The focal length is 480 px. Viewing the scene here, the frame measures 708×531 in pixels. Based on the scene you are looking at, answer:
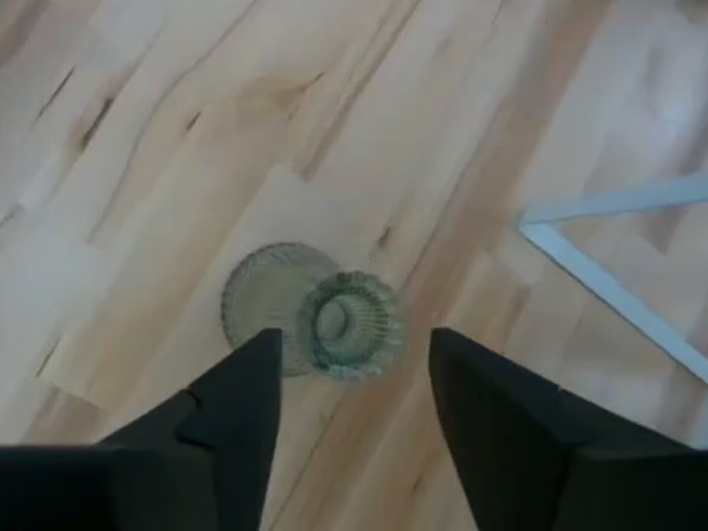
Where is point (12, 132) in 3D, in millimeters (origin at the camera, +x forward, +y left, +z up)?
(206, 157, 62)

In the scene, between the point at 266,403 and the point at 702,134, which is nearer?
the point at 266,403

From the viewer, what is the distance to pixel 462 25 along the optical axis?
302mm

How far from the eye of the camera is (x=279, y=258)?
253 millimetres

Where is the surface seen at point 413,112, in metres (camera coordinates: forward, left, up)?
(0.287, -0.035, 0.090)

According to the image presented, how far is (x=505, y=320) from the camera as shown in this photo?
0.309 meters

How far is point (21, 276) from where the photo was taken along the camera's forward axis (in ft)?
0.677

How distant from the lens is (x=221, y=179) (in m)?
0.243

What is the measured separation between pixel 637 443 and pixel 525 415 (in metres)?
0.013

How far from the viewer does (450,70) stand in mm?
298

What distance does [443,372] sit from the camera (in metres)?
0.098

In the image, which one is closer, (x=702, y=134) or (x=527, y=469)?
(x=527, y=469)

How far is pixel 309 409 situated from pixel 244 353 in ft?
0.591

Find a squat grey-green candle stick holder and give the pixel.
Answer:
(350,316)

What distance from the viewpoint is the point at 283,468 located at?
0.252 m

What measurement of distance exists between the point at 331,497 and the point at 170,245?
16.2 centimetres

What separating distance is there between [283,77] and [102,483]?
25.3 centimetres
